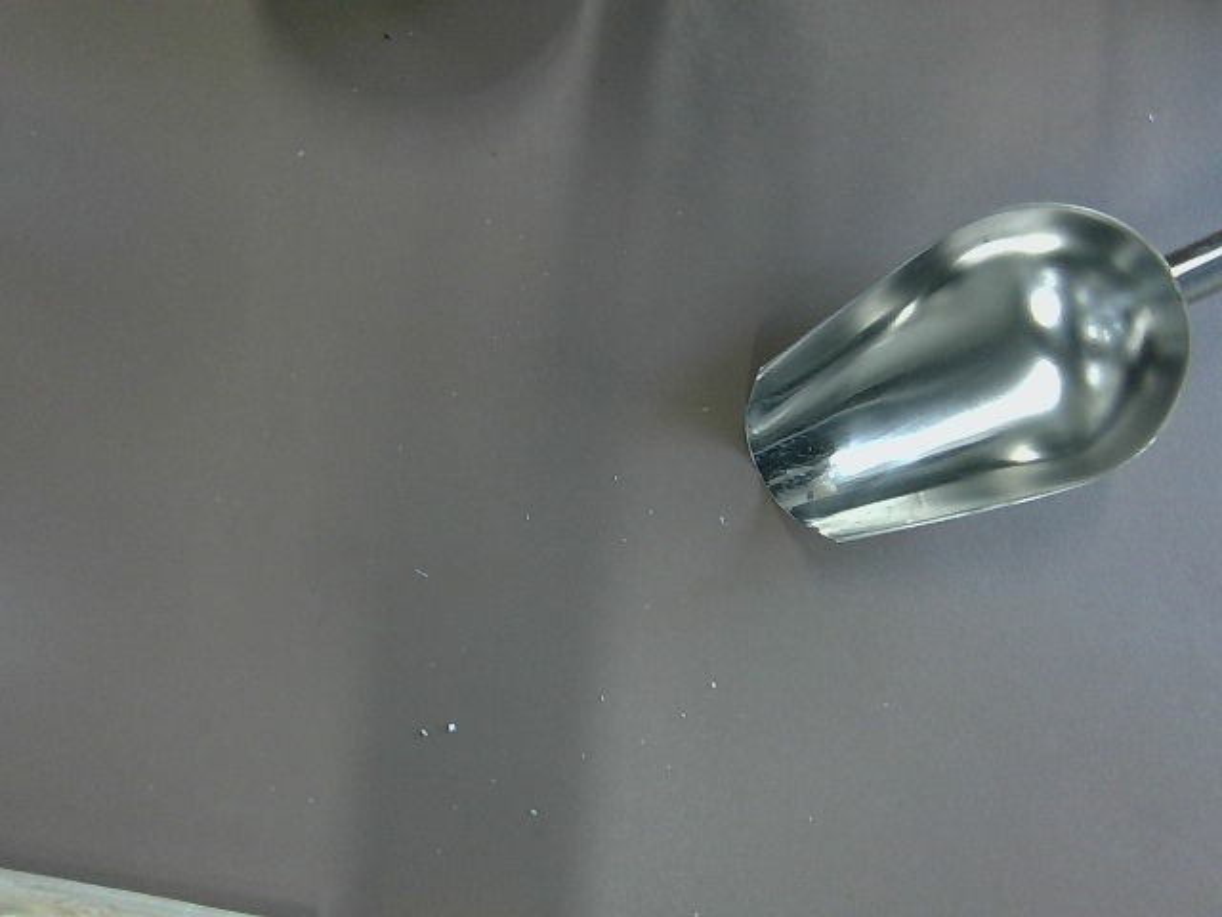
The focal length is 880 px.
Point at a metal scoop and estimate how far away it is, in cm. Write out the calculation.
Position in the image: (967, 375)
Opposite edges: (746, 423), (1187, 313)
Size in pixels = sqrt((1187 - 746)^2 + (423 - 313)^2) = 455 px
Real size: about 15.4 cm
Distance = focal length * real size / size in pixels = 880 * 15.4 / 455 = 29.8 cm
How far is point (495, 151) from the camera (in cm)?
35.1
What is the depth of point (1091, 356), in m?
0.303
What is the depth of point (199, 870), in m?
0.345
